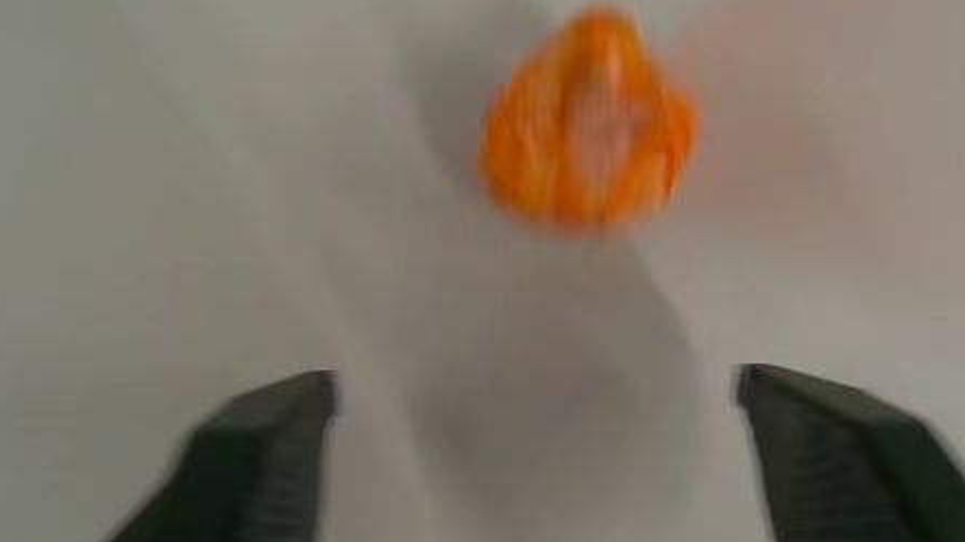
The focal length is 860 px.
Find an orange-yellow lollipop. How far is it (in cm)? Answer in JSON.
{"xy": [589, 116], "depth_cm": 11.1}
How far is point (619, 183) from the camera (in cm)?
11.4
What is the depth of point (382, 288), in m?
0.117
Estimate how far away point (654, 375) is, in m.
0.115
